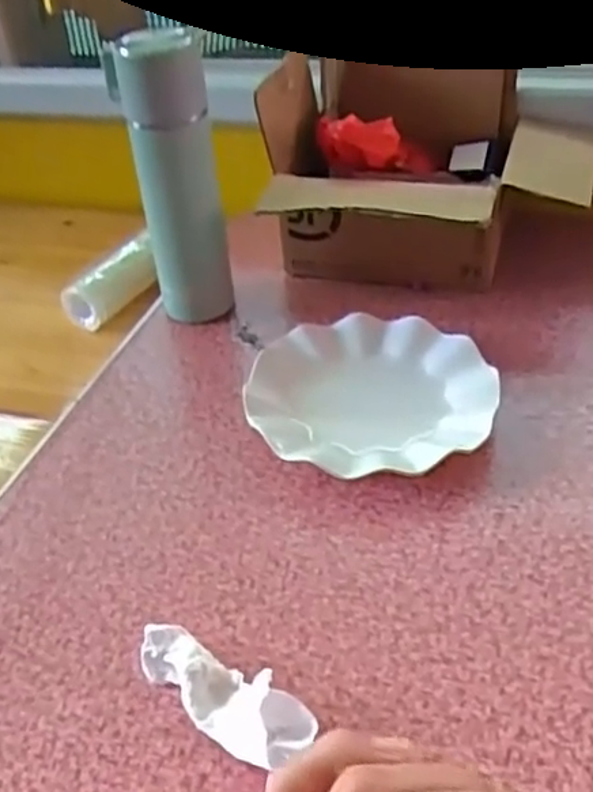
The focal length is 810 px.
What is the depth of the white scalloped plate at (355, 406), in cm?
61.7
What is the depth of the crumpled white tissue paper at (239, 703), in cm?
43.5
